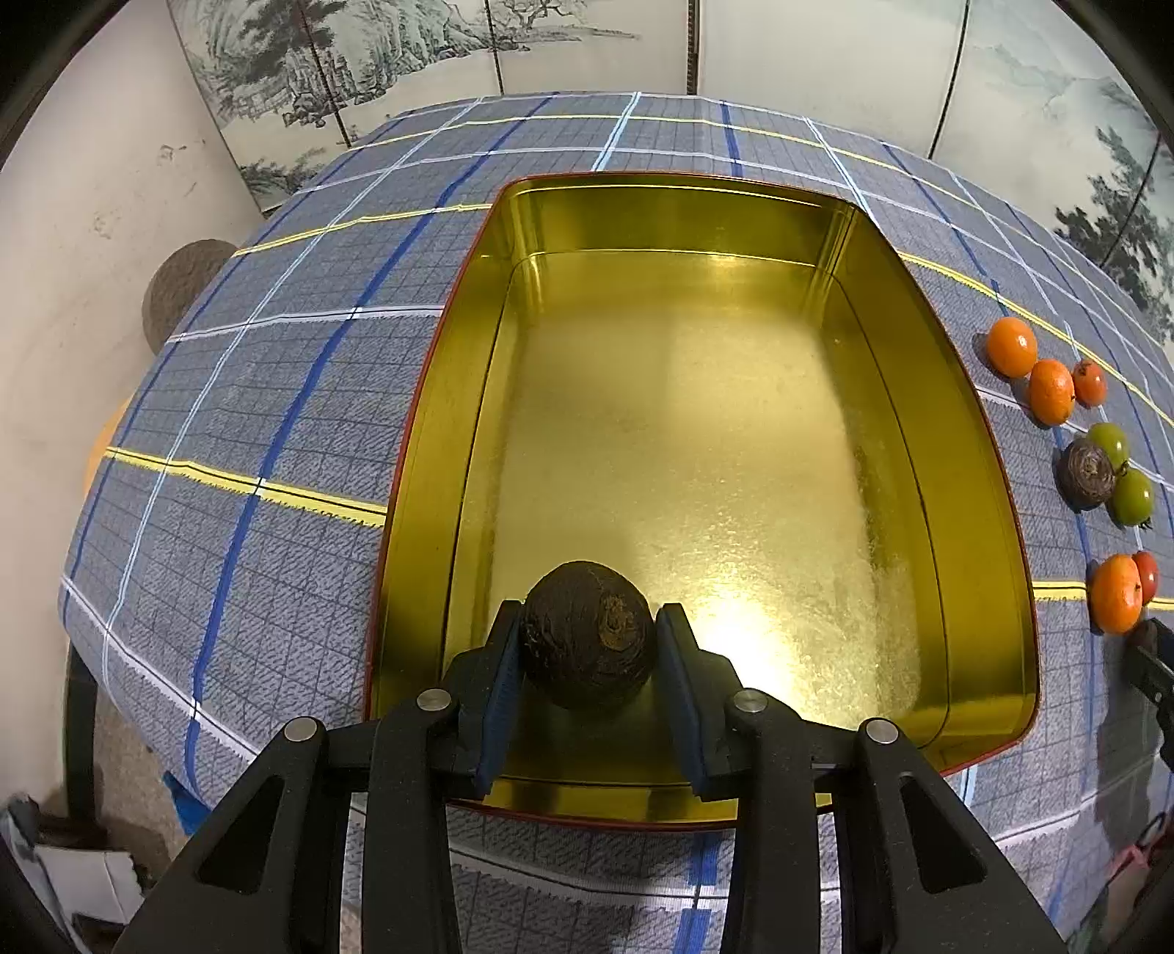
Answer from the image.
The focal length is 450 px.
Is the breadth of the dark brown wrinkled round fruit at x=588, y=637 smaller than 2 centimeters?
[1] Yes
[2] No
[2]
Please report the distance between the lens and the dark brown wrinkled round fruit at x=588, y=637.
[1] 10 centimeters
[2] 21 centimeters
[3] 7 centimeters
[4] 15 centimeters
[1]
